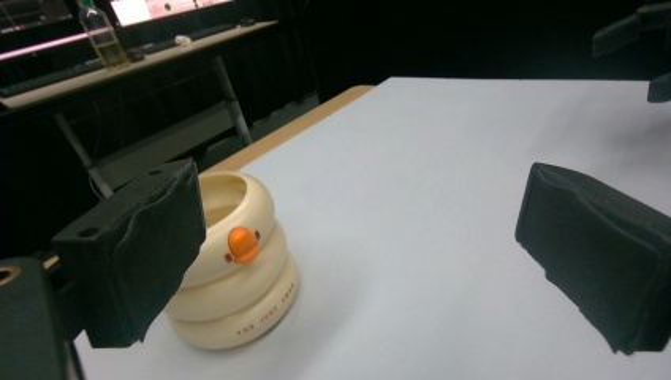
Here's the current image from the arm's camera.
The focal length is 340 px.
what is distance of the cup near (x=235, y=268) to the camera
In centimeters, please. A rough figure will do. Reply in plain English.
I'd estimate 21 centimeters.
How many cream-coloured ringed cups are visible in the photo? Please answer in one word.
One
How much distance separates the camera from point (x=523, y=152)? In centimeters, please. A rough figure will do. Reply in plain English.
It's roughly 38 centimeters from the lens.
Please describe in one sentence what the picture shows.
The picture shows a cream ringed cup with an orange beak-like feature standing on a white tabletop between dark gripper fingers, with a desk holding a bottle and lit screens in the background.
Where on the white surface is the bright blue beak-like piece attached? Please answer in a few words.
The beak-like piece is orange, on a cup.
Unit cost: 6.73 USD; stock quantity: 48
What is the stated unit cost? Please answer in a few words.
6.73 USD
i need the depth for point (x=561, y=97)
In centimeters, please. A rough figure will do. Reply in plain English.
The camera is 48 centimeters from point (x=561, y=97).
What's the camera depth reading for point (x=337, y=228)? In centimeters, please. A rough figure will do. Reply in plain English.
I'd say 33 centimeters.
